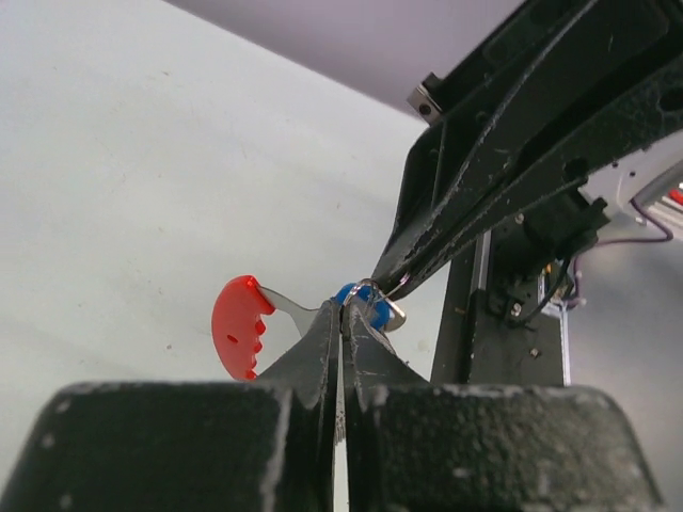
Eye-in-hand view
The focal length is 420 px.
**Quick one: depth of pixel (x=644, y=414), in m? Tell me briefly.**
Measured from the camera, pixel (x=644, y=414) is 0.496 meters away.

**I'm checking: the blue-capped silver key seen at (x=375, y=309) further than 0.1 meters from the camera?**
yes

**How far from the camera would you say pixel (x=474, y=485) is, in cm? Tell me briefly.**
From the lens, pixel (x=474, y=485) is about 3.0 centimeters away.

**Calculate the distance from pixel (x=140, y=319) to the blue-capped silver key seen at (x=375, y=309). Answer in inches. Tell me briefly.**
The distance of pixel (x=140, y=319) from the blue-capped silver key seen at (x=375, y=309) is about 11.8 inches.

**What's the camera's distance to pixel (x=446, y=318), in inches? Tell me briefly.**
Pixel (x=446, y=318) sits 19.8 inches from the camera.

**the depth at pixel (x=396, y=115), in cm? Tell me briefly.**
From the lens, pixel (x=396, y=115) is about 71.0 centimeters away.

